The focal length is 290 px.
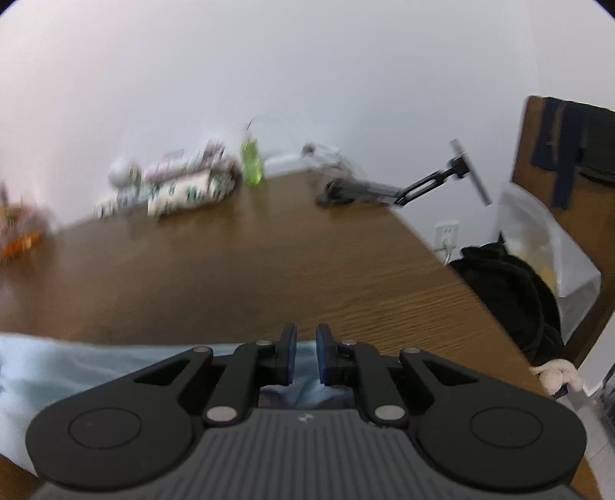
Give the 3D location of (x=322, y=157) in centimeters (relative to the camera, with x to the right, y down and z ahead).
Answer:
(3.1, -24.0, 61.9)

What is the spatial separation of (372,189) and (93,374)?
39.8cm

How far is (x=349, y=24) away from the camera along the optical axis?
52.6 centimetres

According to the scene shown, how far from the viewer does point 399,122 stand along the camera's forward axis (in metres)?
0.66

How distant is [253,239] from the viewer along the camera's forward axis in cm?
34.4

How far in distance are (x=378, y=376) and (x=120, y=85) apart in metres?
0.86

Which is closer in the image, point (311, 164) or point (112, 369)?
point (112, 369)

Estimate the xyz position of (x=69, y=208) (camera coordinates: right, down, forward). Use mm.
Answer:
(-767, -183, 683)

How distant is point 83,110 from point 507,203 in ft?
3.56

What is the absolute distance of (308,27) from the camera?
52.7 centimetres

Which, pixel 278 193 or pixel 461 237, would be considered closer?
pixel 278 193

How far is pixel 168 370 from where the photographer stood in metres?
0.08

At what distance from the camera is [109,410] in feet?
0.16

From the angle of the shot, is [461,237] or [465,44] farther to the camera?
[461,237]

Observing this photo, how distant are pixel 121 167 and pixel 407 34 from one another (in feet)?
2.68

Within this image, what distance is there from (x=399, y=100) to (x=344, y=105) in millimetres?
148

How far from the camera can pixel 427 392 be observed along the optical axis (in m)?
0.06

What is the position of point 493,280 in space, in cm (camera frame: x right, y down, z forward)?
(31.9, 2.7, 42.5)

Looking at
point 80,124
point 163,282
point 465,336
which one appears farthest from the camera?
point 80,124

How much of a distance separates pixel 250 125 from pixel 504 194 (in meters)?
0.59

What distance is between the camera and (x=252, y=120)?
638mm

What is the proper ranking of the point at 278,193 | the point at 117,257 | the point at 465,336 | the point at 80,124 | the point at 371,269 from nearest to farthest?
the point at 465,336 → the point at 371,269 → the point at 117,257 → the point at 278,193 → the point at 80,124

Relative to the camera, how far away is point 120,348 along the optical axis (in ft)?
0.65
